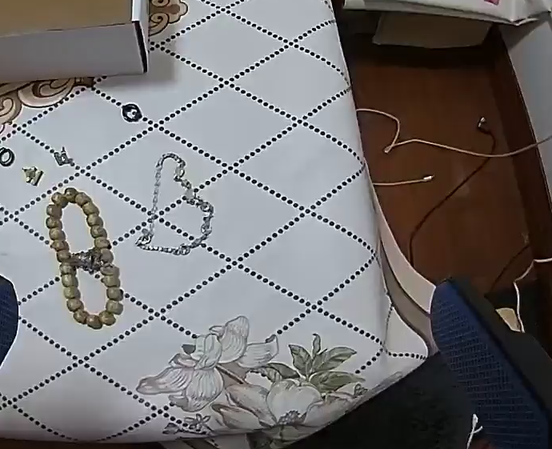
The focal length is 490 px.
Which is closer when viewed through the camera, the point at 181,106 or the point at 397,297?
the point at 181,106

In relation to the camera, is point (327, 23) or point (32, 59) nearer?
point (32, 59)

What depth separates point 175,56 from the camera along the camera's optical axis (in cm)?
35.0

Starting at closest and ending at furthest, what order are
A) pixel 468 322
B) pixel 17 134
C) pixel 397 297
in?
pixel 468 322 → pixel 17 134 → pixel 397 297

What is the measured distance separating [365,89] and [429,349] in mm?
585

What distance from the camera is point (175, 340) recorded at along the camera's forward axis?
0.315 meters

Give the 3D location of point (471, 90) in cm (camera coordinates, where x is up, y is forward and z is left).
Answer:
(24.3, 87.8, -38.4)

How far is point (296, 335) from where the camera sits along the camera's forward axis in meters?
0.328

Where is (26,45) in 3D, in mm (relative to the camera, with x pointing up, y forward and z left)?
(115, 282, 165)

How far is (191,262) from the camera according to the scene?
0.326 m

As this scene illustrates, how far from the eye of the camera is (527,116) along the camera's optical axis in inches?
31.50

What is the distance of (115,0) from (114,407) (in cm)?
30.6

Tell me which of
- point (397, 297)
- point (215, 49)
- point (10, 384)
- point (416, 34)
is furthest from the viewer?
point (416, 34)

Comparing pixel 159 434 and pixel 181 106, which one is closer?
pixel 159 434

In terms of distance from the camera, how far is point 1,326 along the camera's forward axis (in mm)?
95

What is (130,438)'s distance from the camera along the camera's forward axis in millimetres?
302

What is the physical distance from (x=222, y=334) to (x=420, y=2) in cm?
59.6

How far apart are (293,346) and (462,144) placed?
661 mm

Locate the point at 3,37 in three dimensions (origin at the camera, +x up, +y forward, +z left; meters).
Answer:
(0.117, 0.267, 0.177)

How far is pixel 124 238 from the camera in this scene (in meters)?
0.322

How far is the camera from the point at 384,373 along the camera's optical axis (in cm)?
33.5

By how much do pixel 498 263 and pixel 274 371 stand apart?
64.2 centimetres

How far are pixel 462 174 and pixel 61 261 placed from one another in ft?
2.380
